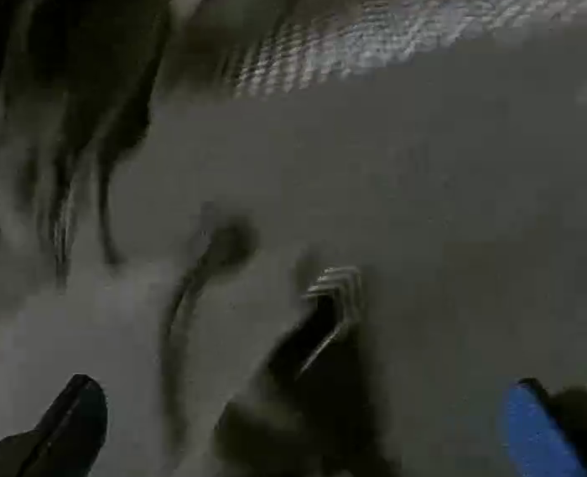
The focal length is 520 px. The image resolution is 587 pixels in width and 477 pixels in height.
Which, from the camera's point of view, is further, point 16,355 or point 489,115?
point 16,355

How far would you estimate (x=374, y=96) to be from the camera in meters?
0.23

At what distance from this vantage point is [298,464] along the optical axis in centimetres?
15.8

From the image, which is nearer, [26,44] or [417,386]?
[417,386]

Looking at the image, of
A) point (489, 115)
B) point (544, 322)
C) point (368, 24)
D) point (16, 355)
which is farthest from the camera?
point (368, 24)

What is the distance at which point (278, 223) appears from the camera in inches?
8.83

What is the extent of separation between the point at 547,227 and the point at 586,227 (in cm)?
1.4

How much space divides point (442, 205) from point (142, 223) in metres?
0.16

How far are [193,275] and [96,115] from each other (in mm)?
213

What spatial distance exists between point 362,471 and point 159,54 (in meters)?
0.35

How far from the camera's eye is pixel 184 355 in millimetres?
210

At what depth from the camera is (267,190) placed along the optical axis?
23.8 centimetres

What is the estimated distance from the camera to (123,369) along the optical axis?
0.23 metres

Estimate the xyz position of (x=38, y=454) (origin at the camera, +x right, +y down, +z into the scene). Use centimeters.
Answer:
(-4.7, 3.9, 8.0)

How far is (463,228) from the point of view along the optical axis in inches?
6.87

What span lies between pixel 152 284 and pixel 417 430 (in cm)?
15.0

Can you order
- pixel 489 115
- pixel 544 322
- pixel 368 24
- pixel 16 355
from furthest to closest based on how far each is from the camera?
1. pixel 368 24
2. pixel 16 355
3. pixel 489 115
4. pixel 544 322

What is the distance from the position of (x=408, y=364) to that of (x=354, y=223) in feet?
0.21

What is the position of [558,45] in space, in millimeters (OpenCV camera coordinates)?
(112, -83, 189)

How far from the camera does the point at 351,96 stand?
239mm

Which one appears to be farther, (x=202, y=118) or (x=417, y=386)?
(x=202, y=118)

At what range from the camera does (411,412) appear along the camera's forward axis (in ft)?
0.49

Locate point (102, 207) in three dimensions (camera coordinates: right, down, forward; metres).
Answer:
(-0.117, -0.019, 0.301)
